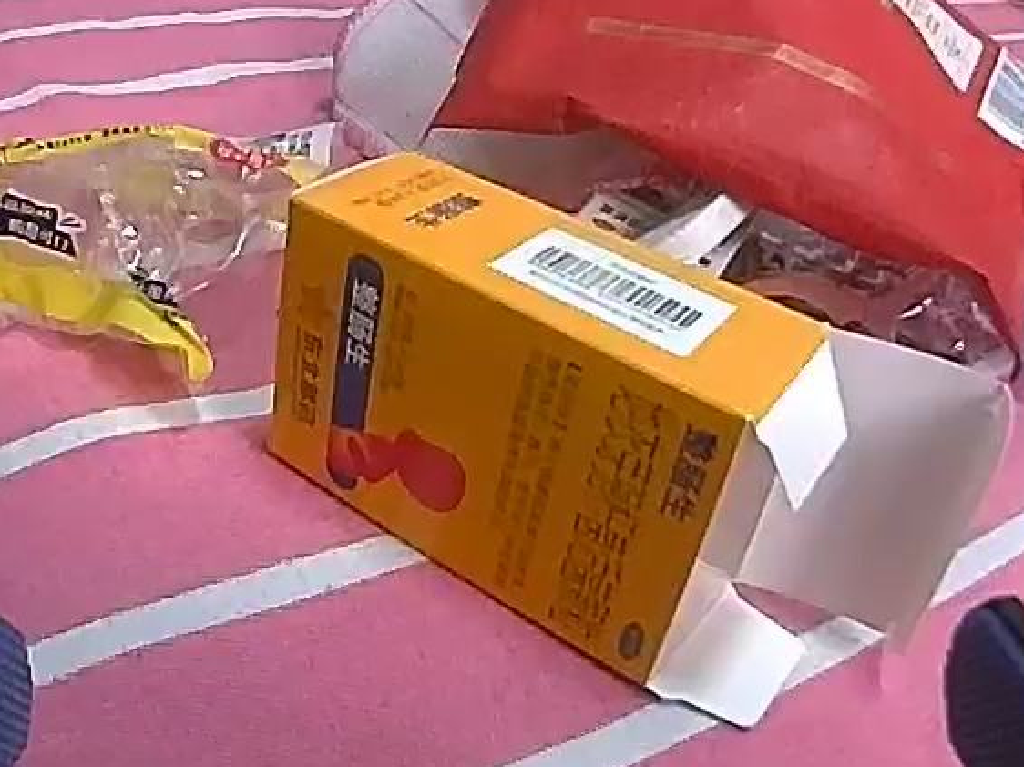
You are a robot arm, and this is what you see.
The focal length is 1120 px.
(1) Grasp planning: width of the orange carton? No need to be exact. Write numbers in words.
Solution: eighty-two millimetres
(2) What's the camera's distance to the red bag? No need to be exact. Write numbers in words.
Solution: three hundred twelve millimetres
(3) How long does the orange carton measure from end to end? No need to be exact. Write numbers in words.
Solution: one hundred fifty-seven millimetres
